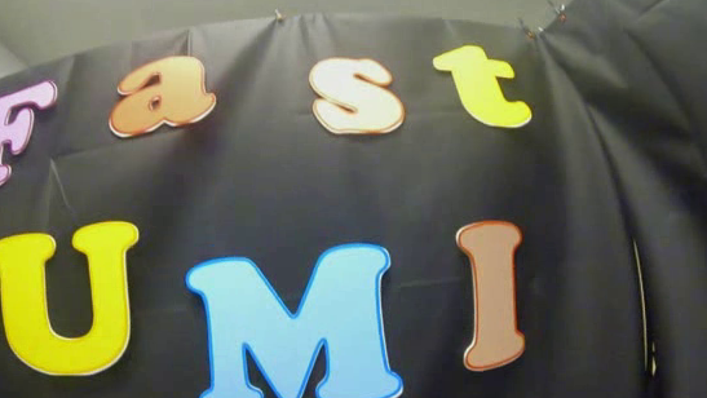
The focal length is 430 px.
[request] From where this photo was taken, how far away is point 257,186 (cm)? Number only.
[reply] 74.8
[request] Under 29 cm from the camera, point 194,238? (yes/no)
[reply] No
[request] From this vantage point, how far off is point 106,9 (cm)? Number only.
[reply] 152.0
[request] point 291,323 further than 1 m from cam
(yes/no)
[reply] No
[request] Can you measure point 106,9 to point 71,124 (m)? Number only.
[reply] 1.248
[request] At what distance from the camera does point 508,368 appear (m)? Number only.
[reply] 0.681
